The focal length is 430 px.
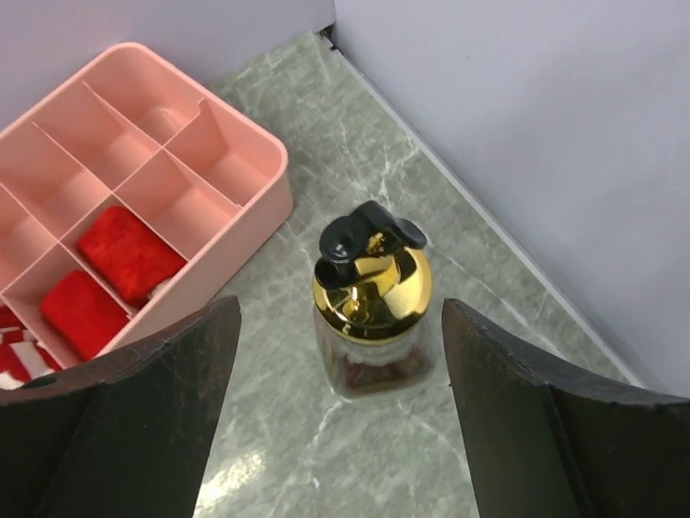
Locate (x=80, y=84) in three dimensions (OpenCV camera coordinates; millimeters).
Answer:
(-262, -165, 402)

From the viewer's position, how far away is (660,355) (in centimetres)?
34.7

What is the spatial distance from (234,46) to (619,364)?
508 millimetres

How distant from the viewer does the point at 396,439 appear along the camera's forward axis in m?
0.346

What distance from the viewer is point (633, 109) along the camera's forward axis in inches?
9.99

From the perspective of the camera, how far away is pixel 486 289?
38.7 cm

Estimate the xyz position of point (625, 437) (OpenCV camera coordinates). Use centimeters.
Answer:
(3.1, 2.1, 4.8)

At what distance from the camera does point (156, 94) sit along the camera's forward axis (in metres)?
0.447

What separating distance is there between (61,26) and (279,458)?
421 mm

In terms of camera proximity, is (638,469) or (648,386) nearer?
(638,469)

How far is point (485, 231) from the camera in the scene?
40.9 centimetres

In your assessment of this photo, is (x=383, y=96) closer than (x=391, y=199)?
No

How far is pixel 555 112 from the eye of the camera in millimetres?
307

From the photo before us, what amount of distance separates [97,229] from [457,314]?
34.2 cm

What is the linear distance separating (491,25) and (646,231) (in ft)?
0.614

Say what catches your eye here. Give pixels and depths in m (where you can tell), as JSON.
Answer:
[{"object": "wall", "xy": [539, 130], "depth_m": 0.330}, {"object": "tray", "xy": [65, 108], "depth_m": 0.402}, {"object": "gold-topped bottle", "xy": [372, 286]}]

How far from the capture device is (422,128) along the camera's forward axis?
0.483 meters

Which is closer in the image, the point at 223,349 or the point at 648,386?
the point at 223,349
